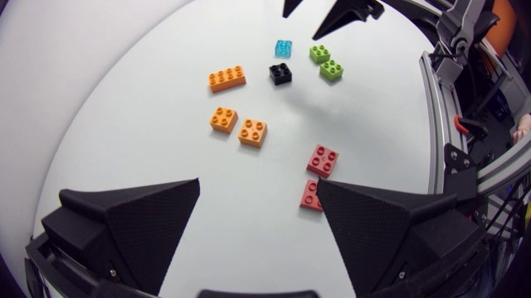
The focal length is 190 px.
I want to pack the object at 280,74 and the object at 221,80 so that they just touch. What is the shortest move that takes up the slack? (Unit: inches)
1.7

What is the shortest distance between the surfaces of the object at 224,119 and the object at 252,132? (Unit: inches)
0.7

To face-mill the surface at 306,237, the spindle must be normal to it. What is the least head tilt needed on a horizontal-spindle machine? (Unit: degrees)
90

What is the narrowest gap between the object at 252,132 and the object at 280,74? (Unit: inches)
3.4

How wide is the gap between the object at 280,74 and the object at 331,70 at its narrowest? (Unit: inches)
2.1

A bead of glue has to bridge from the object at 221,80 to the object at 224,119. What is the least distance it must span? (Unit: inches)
2.1

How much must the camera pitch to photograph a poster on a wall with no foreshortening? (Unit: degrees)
65

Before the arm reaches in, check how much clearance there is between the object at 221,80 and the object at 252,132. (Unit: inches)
3.5

